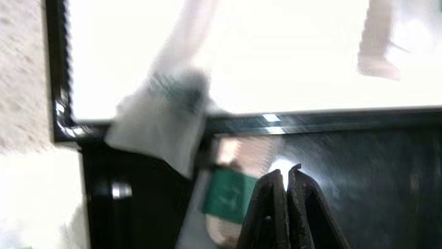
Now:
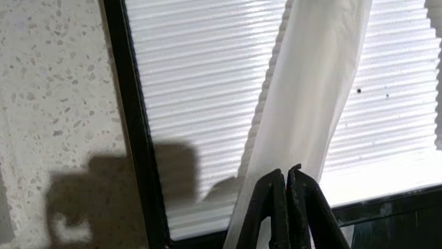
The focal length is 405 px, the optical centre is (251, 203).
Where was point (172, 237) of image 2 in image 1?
[75, 119]
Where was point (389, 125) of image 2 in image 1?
[307, 40]
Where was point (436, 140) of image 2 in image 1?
[354, 62]
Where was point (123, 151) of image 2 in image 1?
hidden
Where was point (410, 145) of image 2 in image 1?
[325, 64]
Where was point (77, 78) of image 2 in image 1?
out of view
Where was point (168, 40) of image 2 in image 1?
out of view
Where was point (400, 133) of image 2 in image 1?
[317, 50]
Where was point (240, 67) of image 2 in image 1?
out of view
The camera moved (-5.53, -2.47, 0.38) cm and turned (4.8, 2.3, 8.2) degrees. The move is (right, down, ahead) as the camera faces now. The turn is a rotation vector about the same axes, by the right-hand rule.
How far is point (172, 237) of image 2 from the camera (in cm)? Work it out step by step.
Match in image 1: (75, 119)
Lens distortion: small
Corrected for the turn = (75, 119) rotated by (-4.8, -2.3, -8.2) degrees = (50, 180)
Parallax in x = 50 − 172 = -122 px
Pixels from centre = 50 − 251 = -201 px
Depth = (focal length × move right − pixels from centre × move ahead) / parallax = (405 × (-5.53) − (-201) × 0.38) / (-122) = (-2239.65 − (-76.38)) / (-122) = -2163.27 / (-122) = 17.7 cm
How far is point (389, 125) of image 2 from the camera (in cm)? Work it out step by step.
Match in image 1: (307, 40)
Lens distortion: small
Corrected for the turn = (307, 40) rotated by (-4.8, -2.3, -8.2) degrees = (269, 74)
Parallax in x = 269 − 389 = -120 px
Pixels from centre = 269 − 251 = 18 px
Depth = (focal length × move right − pixels from centre × move ahead) / parallax = (405 × (-5.53) − 18 × 0.38) / (-120) = (-2239.65 − 6.84) / (-120) = -2246.49 / (-120) = 18.7 cm
